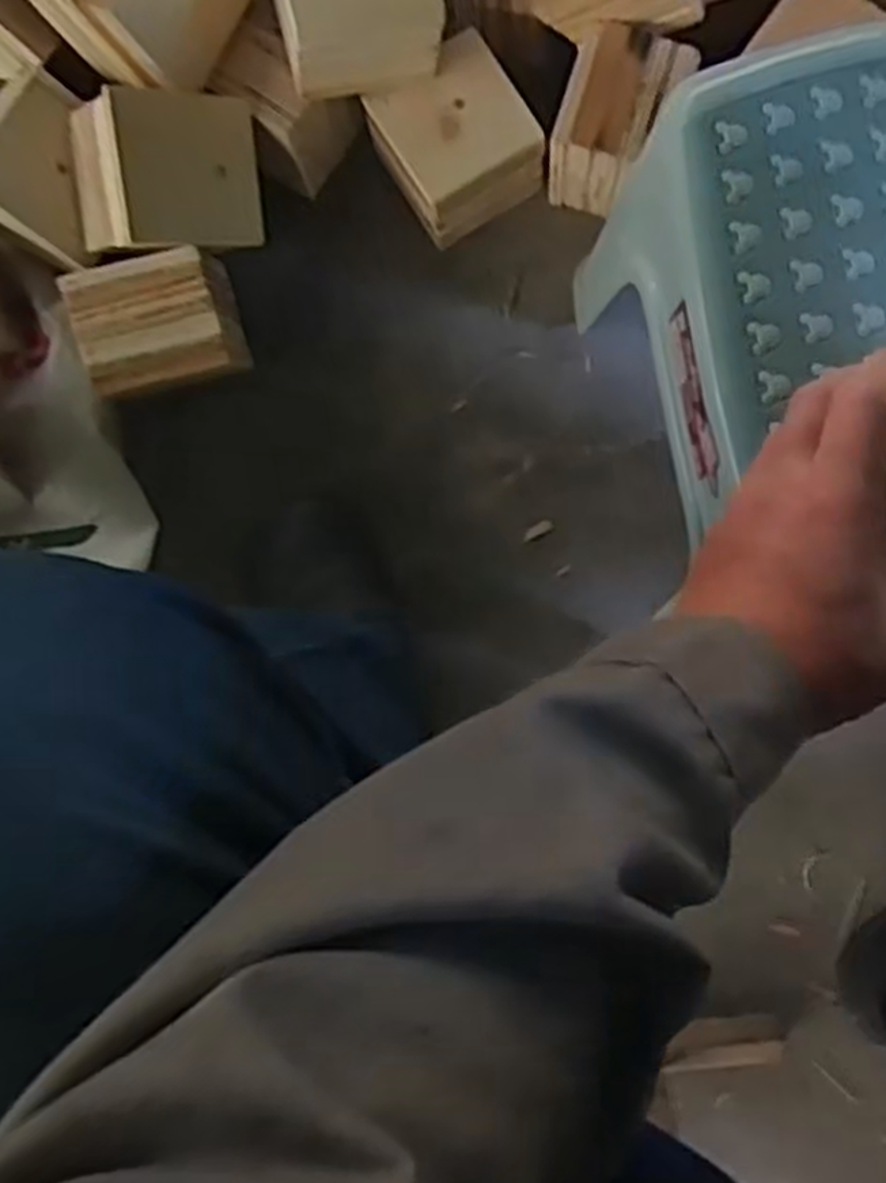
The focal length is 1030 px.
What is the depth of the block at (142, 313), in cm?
71.8
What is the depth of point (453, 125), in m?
0.712
